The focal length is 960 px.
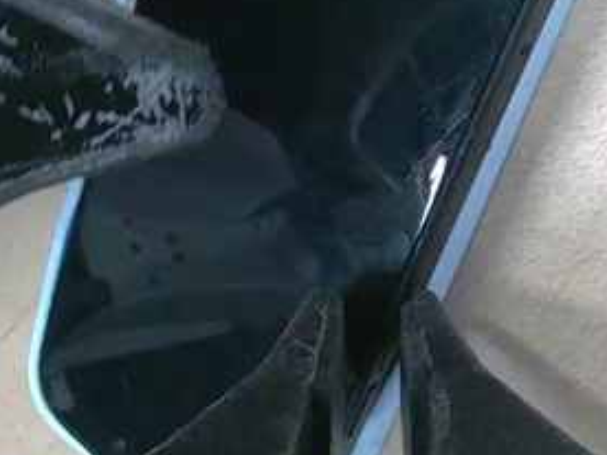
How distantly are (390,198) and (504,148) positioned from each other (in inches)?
0.77

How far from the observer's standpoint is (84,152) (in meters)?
0.13

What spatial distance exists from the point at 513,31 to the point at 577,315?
0.05 meters

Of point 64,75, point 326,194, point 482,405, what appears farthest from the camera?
point 326,194

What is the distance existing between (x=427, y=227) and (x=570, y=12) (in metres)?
0.04

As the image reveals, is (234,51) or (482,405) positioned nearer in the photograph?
(482,405)

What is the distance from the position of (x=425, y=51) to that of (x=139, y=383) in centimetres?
8.7

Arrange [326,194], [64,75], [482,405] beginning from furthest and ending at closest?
1. [326,194]
2. [64,75]
3. [482,405]

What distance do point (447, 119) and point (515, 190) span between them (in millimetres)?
22

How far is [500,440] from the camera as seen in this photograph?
0.09 m

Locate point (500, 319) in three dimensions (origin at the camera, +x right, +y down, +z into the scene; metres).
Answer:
(0.033, 0.016, 0.159)

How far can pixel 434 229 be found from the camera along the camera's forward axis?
142 millimetres

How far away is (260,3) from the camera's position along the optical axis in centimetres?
15.2

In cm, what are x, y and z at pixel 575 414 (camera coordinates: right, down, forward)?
(4.5, 3.1, 15.5)

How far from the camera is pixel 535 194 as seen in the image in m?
0.15

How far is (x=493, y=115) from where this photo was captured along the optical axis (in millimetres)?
138

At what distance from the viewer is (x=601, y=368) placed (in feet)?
0.50

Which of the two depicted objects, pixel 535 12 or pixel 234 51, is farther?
pixel 234 51

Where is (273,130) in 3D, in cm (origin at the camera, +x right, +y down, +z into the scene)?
(-0.4, -1.6, 15.4)

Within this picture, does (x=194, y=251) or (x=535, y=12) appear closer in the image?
(x=535, y=12)

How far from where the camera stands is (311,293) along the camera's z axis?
15.4 centimetres

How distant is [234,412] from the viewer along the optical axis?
96mm

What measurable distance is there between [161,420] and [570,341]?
7.8cm
